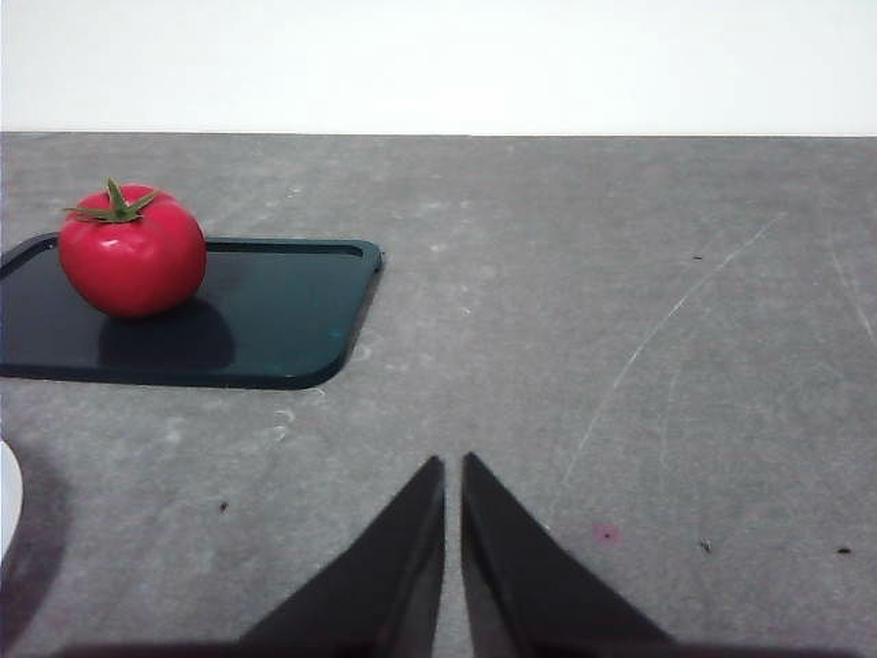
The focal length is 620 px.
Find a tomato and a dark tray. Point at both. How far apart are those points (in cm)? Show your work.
Tomato: pixel (132, 250), depth ≈ 34.1 cm
Dark tray: pixel (272, 318), depth ≈ 37.7 cm
Offset in the image plane ≈ 7.6 cm
Depth offset = 37.7 − 34.1 = 3.6 cm
Total distance = √(offset in the image plane² + depth offset²) = √(7.6² + 3.6²) = 8.4 cm
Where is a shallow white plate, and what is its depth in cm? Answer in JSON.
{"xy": [10, 473], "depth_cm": 25.9}
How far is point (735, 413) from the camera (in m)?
0.31
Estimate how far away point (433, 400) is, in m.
0.32
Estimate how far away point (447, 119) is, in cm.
68.6
